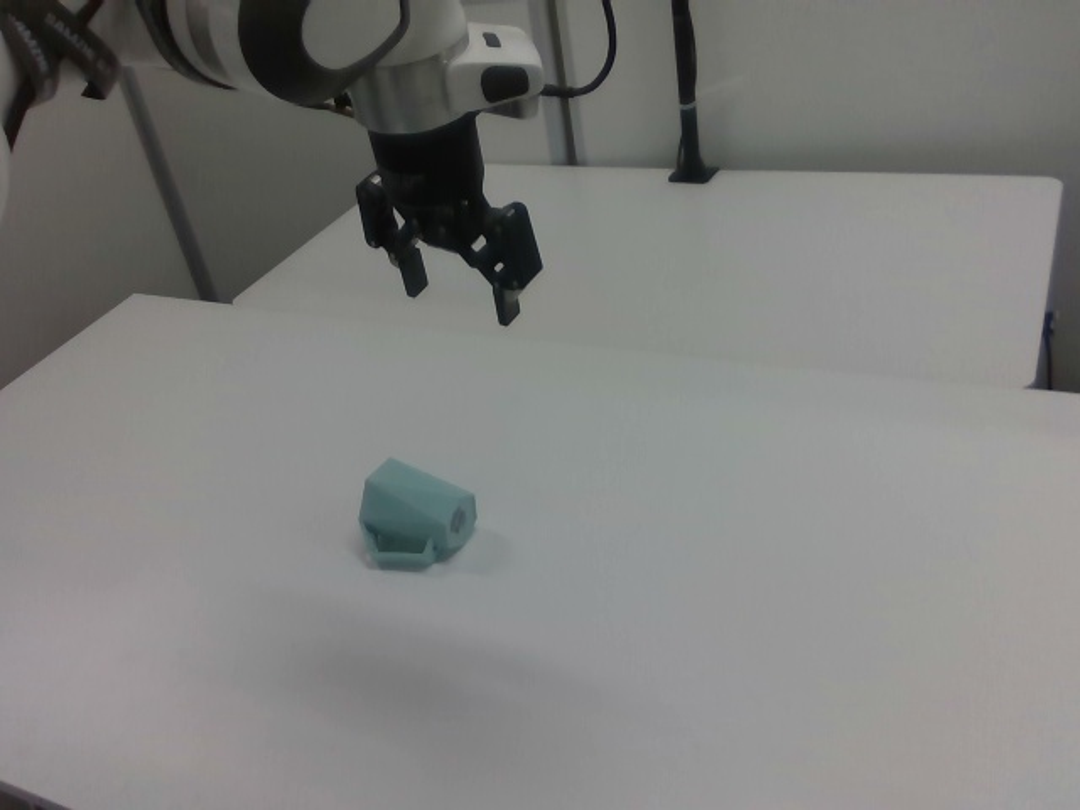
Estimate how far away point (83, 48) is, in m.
0.578
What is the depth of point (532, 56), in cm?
67.5
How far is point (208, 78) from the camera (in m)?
0.599
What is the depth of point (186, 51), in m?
0.581
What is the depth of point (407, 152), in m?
0.683
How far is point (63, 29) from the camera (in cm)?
56.5
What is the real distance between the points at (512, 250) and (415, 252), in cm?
12.2
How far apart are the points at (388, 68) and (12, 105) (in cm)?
21.4
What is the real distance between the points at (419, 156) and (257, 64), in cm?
15.2
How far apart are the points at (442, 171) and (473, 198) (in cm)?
3.5
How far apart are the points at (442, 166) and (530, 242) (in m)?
0.086
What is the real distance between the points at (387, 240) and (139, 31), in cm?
25.3
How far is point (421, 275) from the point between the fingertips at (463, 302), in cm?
4.5
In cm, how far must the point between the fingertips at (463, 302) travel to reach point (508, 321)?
5.0
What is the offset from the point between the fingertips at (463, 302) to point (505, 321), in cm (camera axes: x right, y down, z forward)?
3.5, 1.7, -3.3
